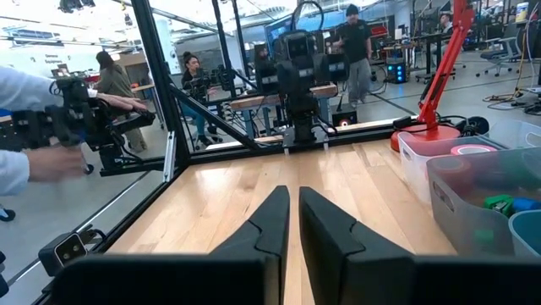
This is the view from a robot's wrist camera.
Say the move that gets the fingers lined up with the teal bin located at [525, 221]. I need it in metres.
right by 0.222, down by 0.091
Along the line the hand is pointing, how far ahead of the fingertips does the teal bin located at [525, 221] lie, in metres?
0.114
